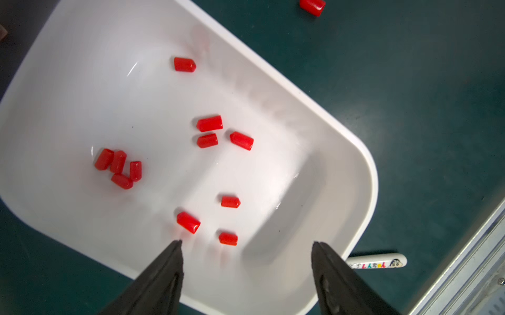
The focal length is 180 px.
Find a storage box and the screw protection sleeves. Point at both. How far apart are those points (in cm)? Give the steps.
Storage box: pixel (82, 82), depth ≈ 14.6 cm
Screw protection sleeves: pixel (209, 123), depth ≈ 17.0 cm
Difference across the image ≈ 10.4 cm
Depth difference = 17.0 − 14.6 = 2.4 cm
Total distance = √(difference across the image² + depth difference²) = √(10.4² + 2.4²) = 10.7 cm
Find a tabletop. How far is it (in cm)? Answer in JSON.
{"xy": [410, 109], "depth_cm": 20.2}
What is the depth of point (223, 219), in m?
0.19
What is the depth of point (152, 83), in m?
0.16
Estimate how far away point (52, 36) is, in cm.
10.6
